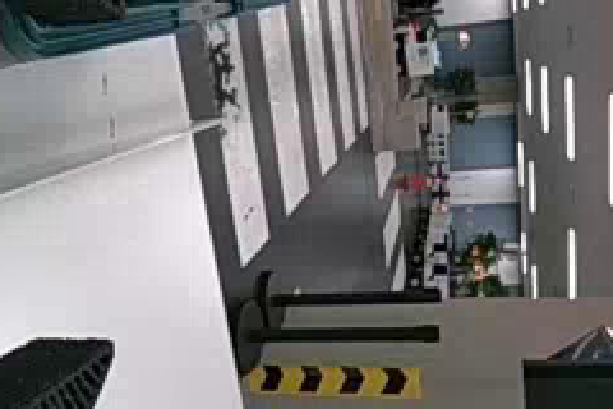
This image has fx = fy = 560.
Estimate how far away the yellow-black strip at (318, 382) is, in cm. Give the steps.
Actual span ≈ 78.1 cm
Endpoints: (249, 382), (420, 382)
Apparent span = 420 - 249 = 171 px
Depth = focal length · actual span / apparent span = 560 · 78.1 / 171 = 255.8 cm
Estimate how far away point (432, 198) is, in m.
12.387
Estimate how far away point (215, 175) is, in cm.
238.1
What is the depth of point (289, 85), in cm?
349.9
